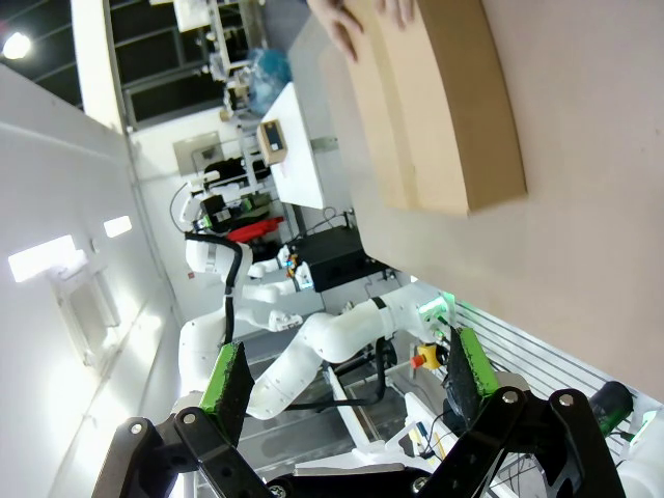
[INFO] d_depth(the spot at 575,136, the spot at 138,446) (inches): 10.0
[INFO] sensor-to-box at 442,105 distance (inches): 15.6
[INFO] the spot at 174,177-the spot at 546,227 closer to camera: spot at 546,227
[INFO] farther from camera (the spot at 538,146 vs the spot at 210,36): spot at 210,36
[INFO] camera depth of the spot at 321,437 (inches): 137.0
